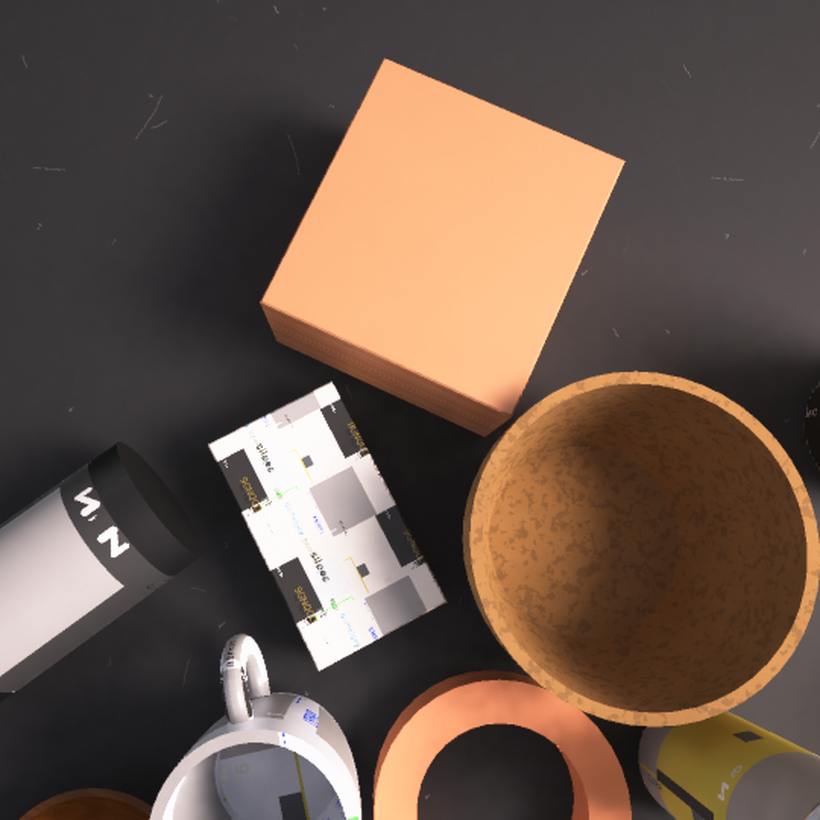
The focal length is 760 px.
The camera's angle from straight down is 10°.
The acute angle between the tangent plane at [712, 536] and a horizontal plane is 71°.
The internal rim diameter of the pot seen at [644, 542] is 125 millimetres.
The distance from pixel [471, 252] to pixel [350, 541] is 137 millimetres.
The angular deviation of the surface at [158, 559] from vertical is 39°.
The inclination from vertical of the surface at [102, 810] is 46°.
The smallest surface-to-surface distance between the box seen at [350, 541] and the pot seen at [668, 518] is 13 millimetres.
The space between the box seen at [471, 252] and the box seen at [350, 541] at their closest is 13 millimetres.
